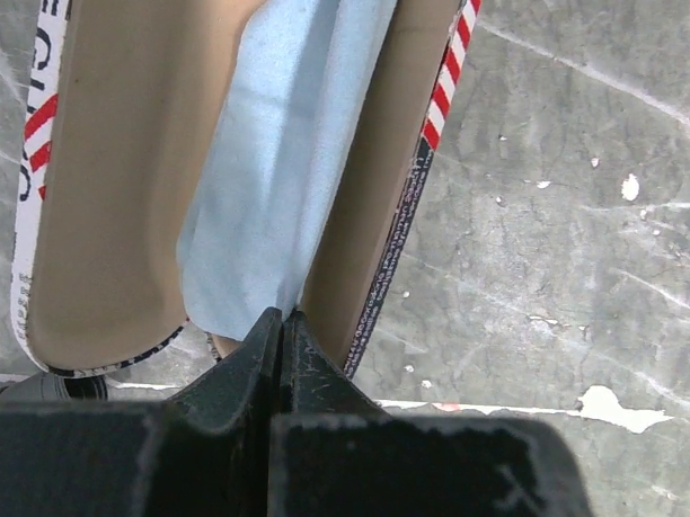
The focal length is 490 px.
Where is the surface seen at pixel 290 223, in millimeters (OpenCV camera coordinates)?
(-17, -11, 146)

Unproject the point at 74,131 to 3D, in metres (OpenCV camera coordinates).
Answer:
(-0.067, -0.032, 0.116)

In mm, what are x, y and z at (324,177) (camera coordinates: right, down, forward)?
(-6, -22, 132)

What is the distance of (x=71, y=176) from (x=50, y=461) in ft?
0.358

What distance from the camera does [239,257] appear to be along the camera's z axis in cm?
15.2

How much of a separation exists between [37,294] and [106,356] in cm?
3.3

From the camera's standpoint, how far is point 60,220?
0.399ft

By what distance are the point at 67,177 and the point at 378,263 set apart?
86 mm

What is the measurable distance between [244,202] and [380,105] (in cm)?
5.0

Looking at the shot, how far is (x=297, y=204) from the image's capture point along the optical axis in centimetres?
14.5

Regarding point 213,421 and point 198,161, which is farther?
point 198,161

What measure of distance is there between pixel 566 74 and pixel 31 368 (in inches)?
8.60

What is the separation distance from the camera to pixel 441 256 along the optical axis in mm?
173

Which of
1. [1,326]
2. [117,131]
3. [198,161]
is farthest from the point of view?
[1,326]

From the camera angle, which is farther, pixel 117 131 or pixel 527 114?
pixel 527 114

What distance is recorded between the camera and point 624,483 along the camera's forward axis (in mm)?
197

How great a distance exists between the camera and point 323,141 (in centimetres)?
13.1

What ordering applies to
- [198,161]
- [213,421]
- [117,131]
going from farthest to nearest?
[198,161] → [117,131] → [213,421]

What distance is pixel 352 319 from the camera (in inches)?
5.53

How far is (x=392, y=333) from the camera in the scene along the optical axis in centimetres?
17.9

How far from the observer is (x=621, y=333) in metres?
0.182

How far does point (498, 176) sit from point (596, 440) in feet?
0.361

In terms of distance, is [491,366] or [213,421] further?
[491,366]
